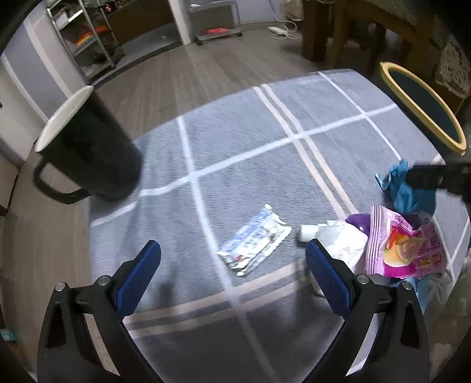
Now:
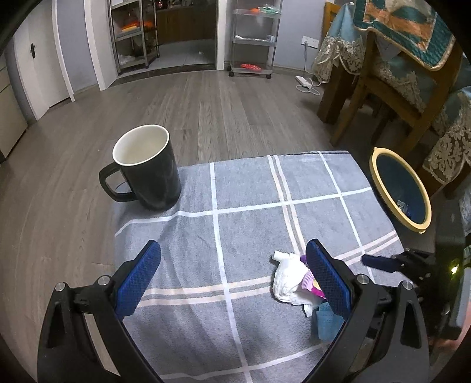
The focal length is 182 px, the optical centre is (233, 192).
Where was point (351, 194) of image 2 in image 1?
[378, 114]
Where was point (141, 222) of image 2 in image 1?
[103, 221]
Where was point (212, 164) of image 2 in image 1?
[180, 117]
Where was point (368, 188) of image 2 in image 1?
[394, 106]
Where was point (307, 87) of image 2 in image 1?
[283, 34]
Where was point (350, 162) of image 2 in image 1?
[360, 79]
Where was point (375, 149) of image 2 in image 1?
[382, 63]
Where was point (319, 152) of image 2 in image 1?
[320, 72]
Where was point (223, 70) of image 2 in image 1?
[191, 43]
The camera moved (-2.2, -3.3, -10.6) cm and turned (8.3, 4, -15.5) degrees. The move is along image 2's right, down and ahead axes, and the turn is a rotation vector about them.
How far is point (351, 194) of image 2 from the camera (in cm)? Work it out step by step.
Match in image 1: (378, 114)
Lens distortion: too large to triangulate
Estimated depth: about 31.9 cm
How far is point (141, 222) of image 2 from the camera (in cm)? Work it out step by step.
Match in image 1: (103, 221)
Lens distortion: too large to triangulate
Estimated depth: about 25.9 cm
